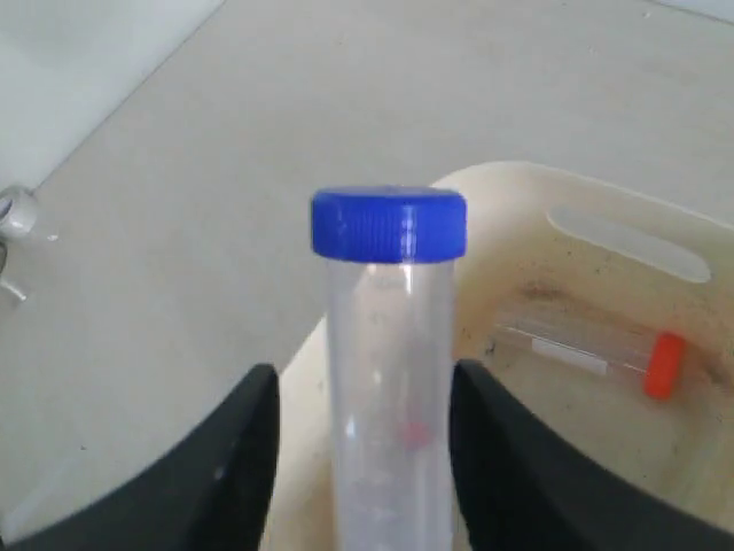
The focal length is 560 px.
1. How much more distant than point (431, 229) is point (303, 256) (cm)? A rough figure will do. Reply in plain English.
The range offset of point (303, 256) beyond point (431, 229) is 38 cm.
2. What is the distance between the camera and point (284, 296) (cm)? A rough figure will do. Reply in plain English.
In this image, the depth of point (284, 296) is roughly 47 cm.
3. What is the depth value of point (508, 497) (cm)? A rough figure will do. Reply in plain English.
From the lens, point (508, 497) is about 8 cm away.
4. What depth does the camera see point (471, 511) at (cm)? A rough figure will do. Reply in plain English.
The depth of point (471, 511) is 10 cm.
